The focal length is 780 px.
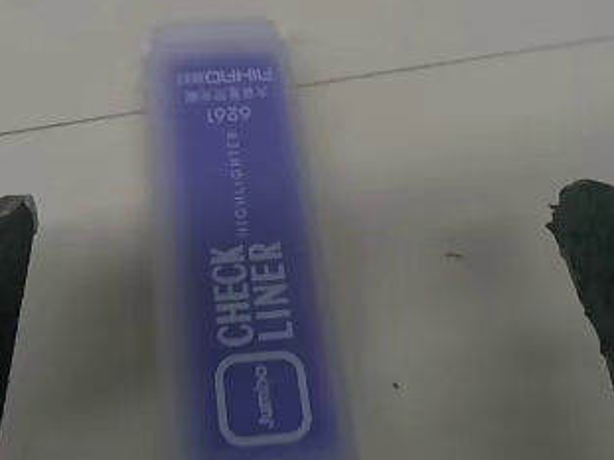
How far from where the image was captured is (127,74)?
153 mm

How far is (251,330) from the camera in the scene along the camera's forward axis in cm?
11.7

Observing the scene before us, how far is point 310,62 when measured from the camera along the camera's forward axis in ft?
0.524

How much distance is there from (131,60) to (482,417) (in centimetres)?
9.3

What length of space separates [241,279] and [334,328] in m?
0.022

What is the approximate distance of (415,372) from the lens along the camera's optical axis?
133 mm

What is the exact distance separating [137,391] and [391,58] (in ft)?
0.276

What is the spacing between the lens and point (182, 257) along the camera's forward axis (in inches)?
4.78

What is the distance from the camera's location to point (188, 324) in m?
0.117

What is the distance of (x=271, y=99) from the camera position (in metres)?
0.135

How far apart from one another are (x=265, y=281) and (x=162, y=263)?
0.017 meters

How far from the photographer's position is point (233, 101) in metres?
0.135

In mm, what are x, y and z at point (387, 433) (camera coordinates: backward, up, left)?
(-129, -32, -13)

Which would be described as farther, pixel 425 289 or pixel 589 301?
pixel 425 289

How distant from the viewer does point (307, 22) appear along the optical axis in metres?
0.164

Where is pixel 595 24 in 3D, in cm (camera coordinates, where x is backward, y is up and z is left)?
(-17.2, 4.5, -6.2)

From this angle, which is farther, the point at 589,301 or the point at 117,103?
the point at 117,103

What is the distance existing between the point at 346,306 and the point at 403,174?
29mm

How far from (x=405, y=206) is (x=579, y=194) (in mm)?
48

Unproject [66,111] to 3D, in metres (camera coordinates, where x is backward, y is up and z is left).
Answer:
(-0.149, 0.023, 0.047)

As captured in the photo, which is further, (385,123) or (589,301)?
(385,123)
